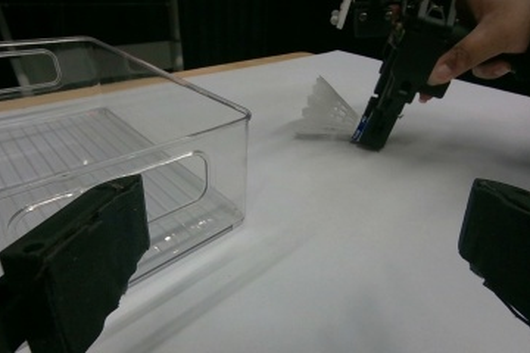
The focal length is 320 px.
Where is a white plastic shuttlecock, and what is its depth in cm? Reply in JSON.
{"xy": [329, 121], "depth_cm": 33.3}
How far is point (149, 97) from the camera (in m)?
0.267
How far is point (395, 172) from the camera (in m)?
0.291
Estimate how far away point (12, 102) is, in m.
0.353
